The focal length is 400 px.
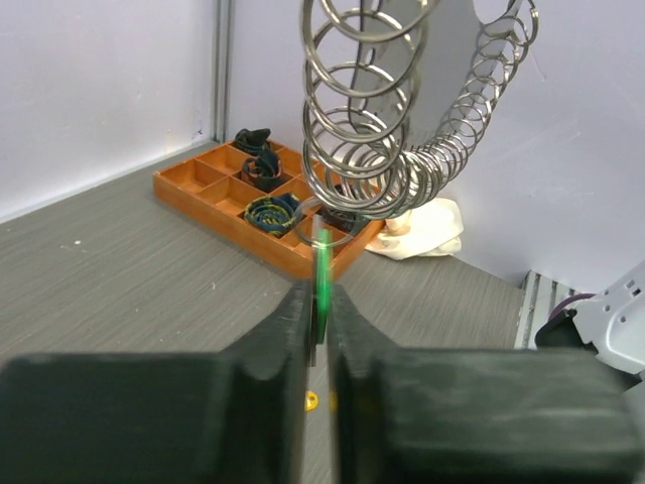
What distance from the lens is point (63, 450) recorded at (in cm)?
3.0

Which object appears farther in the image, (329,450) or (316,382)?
(316,382)

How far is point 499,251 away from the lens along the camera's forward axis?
2.413 feet

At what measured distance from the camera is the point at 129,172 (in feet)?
2.390

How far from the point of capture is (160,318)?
491mm

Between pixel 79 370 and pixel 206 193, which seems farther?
pixel 206 193

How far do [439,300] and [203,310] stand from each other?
35.1 cm

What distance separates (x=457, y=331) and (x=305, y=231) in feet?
0.900

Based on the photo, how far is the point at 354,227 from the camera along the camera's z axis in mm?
620

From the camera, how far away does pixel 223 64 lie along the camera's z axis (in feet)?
2.718

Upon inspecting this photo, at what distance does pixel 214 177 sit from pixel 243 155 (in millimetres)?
84

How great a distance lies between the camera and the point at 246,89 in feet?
2.782

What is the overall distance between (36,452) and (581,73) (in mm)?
703

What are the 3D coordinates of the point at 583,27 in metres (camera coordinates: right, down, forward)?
(0.355, -0.295, 0.532)

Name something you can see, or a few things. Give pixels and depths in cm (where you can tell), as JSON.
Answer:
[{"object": "green-headed key", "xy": [323, 277], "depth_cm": 11.8}, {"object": "coil", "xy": [403, 132]}]

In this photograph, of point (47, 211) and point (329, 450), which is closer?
point (329, 450)

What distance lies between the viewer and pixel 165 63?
0.728 m

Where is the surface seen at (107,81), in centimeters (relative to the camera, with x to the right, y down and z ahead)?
(-35.6, -26.9, 64.6)
